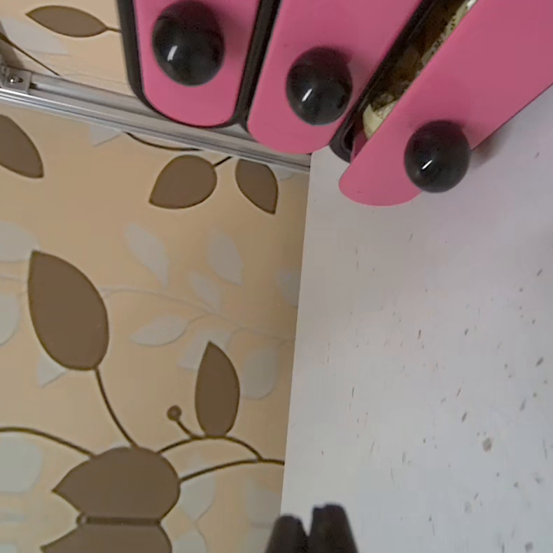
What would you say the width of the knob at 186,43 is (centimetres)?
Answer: For the knob at 186,43, the width is 2.6 centimetres.
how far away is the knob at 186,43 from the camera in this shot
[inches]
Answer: The knob at 186,43 has a depth from the camera of 6.8 inches.
